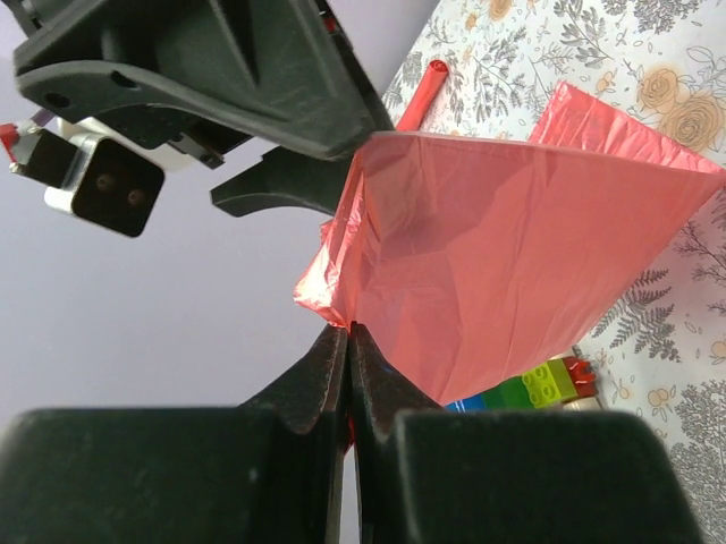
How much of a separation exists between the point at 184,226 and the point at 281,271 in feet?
0.53

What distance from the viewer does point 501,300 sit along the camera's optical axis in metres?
0.19

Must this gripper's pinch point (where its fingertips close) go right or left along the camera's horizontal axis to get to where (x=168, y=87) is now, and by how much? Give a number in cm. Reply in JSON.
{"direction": "left", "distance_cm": 5.4}

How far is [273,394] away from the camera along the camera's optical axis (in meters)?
0.08

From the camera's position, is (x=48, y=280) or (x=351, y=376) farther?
(x=48, y=280)

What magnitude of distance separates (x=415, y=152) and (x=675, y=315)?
11.03 inches

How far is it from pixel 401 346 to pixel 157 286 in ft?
1.79

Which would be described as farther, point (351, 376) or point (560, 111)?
point (560, 111)

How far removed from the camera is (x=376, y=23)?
0.68 meters

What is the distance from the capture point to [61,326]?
0.56 m

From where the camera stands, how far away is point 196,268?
0.65 m

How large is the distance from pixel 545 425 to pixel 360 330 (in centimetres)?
9.6

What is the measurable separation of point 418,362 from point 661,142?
28.6 centimetres

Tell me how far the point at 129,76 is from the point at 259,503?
0.14 meters

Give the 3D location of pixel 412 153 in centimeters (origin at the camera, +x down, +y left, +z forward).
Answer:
(-3.8, -1.8, 13.9)

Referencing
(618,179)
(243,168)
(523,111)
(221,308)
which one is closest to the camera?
(618,179)

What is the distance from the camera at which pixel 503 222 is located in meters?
0.17

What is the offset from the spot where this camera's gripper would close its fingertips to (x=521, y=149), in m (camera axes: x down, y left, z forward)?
(-0.063, -0.060, 0.006)

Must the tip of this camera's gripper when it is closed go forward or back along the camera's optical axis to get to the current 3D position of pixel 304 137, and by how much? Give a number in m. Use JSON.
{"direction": "back", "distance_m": 0.036}

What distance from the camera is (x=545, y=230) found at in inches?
7.18

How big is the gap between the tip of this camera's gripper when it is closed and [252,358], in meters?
0.51

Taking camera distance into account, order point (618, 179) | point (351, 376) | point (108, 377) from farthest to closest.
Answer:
1. point (108, 377)
2. point (618, 179)
3. point (351, 376)

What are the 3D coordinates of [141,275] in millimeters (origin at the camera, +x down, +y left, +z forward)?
(0, 298, 621)

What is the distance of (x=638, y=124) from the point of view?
34.1 centimetres

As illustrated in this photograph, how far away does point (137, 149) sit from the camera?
21.8 centimetres

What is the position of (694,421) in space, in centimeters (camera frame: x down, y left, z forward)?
(9.9, -23.3, 30.1)

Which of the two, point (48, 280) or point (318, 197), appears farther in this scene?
point (48, 280)
